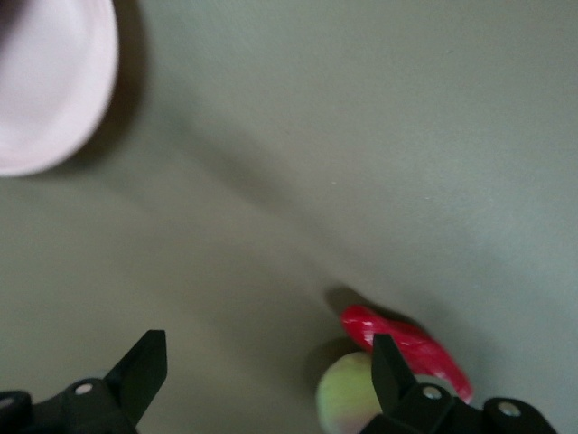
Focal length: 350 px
Looking at the chili near x=406, y=339 and the pink plate near x=45, y=89, the one lying farther from the gripper's fingertips is the pink plate.
Looking at the peach near x=348, y=399, you'd find the gripper off to the left in this shot.
The vertical direction in the image that takes the gripper away from the peach near x=348, y=399 is up.
